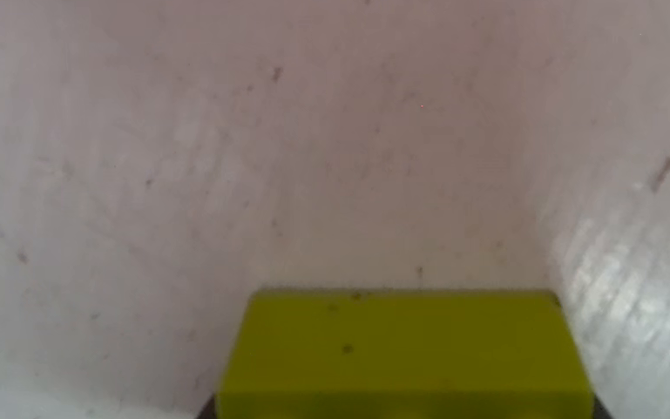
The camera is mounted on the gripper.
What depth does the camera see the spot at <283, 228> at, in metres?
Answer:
0.094
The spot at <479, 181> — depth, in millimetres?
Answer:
86
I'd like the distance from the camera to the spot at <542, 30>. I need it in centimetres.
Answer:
7.5
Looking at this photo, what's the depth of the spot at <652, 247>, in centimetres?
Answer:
8.7
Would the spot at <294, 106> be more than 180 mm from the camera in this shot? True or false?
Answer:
False.
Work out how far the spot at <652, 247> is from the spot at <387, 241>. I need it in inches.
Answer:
1.6
